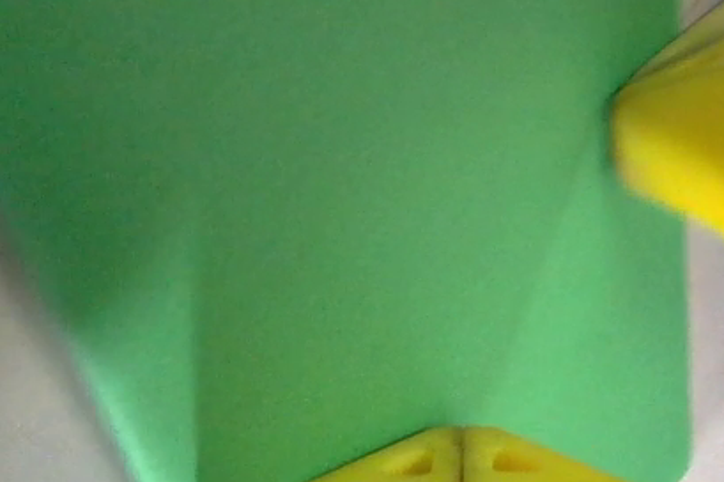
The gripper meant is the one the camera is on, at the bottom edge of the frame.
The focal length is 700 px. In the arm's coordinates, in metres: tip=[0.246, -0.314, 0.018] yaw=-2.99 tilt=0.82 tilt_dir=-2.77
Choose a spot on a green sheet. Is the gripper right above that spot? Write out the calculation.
Green sheet: pixel (278, 48)
Where the gripper would land: (449, 458)
Gap right in the picture ≈ -0.022 m
Gap up in the picture ≈ 0.056 m
Picture right, in the arm's axes = (cos(yaw), sin(yaw)) = (cos(-2.99), sin(-2.99)) = (-0.989, -0.151)
Picture up, in the arm's axes = (-sin(yaw), cos(yaw)) = (0.151, -0.989)
Move = gap right × picture right + gap up × picture up = -0.022 × (-0.989, -0.151) + 0.056 × (0.151, -0.989) = (0.030, -0.052) m
Target = tip + move = (0.246, -0.314) + (0.030, -0.052) = (0.276, -0.366) m
Length of the move = √(0.030² + (-0.052)²) = 0.060 m
Lined up (within 0.02 m)? 0.060 ≥ 0.02, so no
